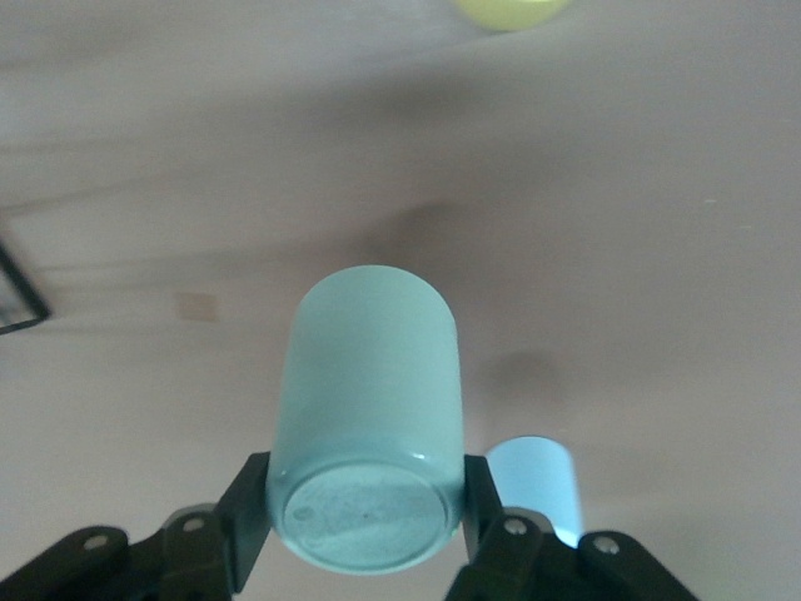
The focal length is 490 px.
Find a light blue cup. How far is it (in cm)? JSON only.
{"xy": [366, 478], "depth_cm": 12.7}
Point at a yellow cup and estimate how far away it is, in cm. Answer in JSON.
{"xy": [498, 21], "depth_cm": 26.0}
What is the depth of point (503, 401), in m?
0.388
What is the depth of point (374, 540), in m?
0.138
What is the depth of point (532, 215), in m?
0.312
